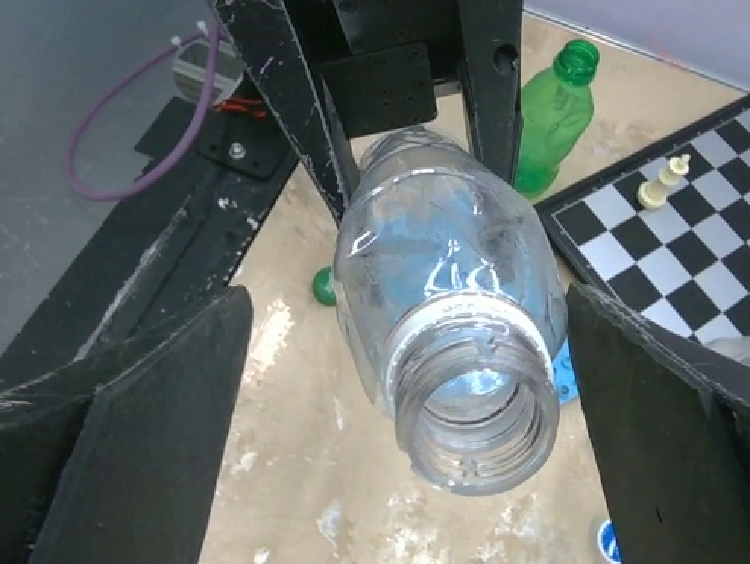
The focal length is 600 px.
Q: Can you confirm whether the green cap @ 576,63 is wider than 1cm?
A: Yep.
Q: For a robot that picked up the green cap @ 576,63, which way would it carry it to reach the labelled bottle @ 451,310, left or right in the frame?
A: Left.
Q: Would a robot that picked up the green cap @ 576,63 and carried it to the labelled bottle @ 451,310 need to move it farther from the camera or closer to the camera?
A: Closer.
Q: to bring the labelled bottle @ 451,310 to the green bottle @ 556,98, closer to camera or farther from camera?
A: Farther.
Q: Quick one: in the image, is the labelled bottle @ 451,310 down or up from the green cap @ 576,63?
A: Down.
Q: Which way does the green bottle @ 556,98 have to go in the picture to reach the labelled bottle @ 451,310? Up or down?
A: Down.
